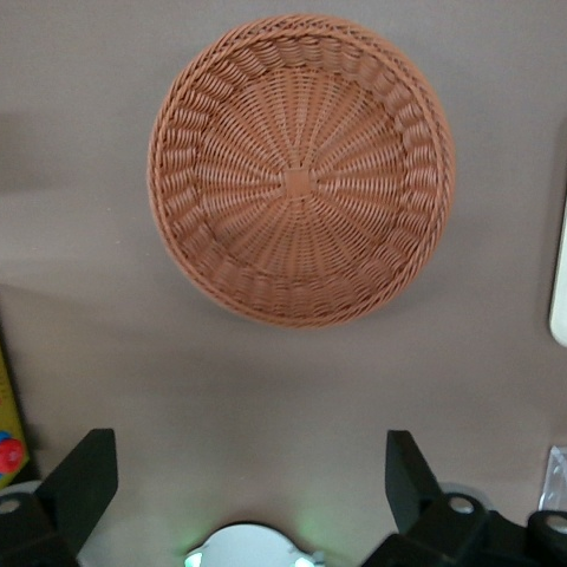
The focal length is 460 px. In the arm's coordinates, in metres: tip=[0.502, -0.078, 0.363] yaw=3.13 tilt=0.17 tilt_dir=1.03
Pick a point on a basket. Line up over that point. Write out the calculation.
Basket: pixel (302, 148)
Where the gripper would land: (304, 237)
Offset right in the picture ~ 0.000 m
Offset up in the picture ~ 0.092 m
Picture right, in the arm's axes = (cos(yaw), sin(yaw)) = (cos(3.13), sin(3.13)) = (-1.000, 0.012)
Picture up, in the arm's axes = (-sin(yaw), cos(yaw)) = (-0.012, -1.000)
Move = offset right * picture right + offset up * picture up = 0.000 * (-1.000, 0.012) + 0.092 * (-0.012, -1.000) = (-0.001, -0.092) m
Goal = tip + move = (0.502, -0.078) + (-0.001, -0.092) = (0.501, -0.170) m
Distance to move = sqrt((-0.001)**2 + (-0.092)**2) = 0.092 m
Already lined up (within 0.02 m)? 0.092 >= 0.02, so no
